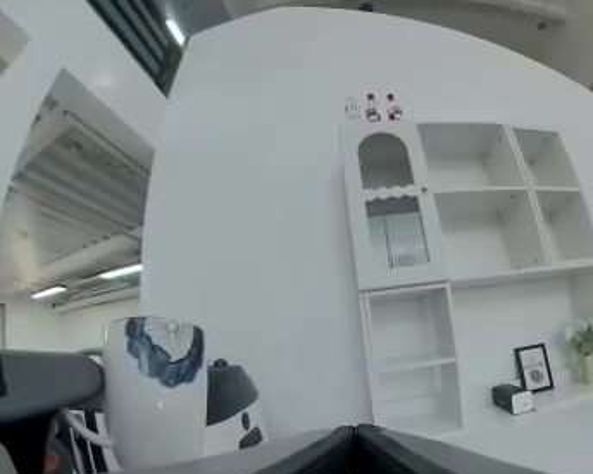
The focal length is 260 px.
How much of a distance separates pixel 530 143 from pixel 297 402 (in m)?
1.554

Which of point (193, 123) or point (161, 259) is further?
point (193, 123)

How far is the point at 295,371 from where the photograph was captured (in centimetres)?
96.7

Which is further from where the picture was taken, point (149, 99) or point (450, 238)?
point (149, 99)

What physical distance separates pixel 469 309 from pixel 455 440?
1.739 feet

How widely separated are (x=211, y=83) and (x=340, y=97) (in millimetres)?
935

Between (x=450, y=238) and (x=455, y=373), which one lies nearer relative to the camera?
(x=455, y=373)

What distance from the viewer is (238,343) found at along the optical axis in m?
1.074

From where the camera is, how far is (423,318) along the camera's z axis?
0.904 m

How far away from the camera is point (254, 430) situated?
658 millimetres

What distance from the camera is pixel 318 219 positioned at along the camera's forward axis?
3.855 ft

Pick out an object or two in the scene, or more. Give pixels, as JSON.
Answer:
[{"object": "cup", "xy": [157, 388]}]

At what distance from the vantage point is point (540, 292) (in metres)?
0.798

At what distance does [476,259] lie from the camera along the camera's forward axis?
0.929 meters

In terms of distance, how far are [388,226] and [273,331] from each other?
633 millimetres

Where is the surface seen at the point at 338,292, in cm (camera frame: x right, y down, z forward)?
(16.9, 22.3, 103.4)

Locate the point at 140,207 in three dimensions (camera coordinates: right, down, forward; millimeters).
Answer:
(-1365, -289, 2254)

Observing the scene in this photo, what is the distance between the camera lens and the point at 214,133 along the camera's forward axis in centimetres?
155.0
